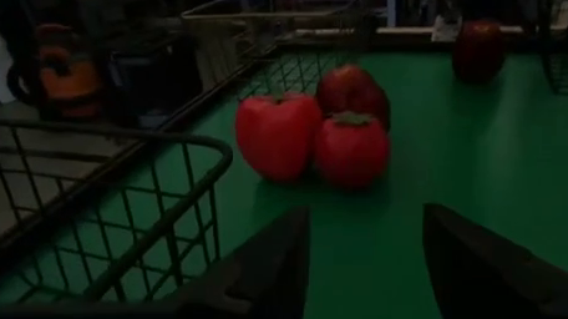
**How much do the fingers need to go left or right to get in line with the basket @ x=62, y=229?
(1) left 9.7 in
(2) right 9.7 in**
1

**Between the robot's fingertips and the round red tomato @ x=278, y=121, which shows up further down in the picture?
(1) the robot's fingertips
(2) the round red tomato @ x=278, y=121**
1

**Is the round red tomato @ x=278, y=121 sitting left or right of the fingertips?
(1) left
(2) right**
1

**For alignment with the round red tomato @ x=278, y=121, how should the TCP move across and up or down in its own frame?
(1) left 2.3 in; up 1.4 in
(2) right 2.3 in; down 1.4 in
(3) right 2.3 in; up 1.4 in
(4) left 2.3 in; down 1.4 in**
4

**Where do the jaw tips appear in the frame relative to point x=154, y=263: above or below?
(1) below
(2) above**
2

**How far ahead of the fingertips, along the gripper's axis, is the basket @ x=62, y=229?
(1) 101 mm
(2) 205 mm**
2

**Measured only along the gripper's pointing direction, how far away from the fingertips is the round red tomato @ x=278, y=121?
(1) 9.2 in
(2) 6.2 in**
1

